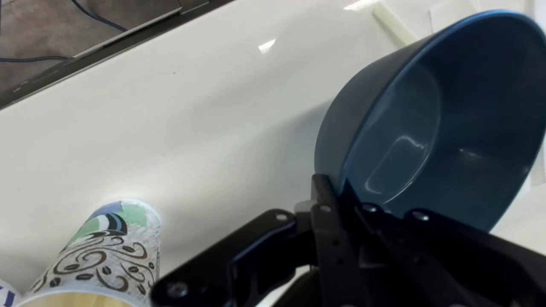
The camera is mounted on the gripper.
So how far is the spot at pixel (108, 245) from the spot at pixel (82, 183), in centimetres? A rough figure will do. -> Roughly 8 cm in a straight line.
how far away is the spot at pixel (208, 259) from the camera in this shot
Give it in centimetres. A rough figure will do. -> About 10 cm.
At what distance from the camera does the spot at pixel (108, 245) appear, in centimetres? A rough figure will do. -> 21 cm.
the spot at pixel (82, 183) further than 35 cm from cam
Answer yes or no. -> no
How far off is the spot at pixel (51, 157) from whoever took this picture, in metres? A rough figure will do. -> The spot at pixel (51, 157) sits about 0.25 m away.
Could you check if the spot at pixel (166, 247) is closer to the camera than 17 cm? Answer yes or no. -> no
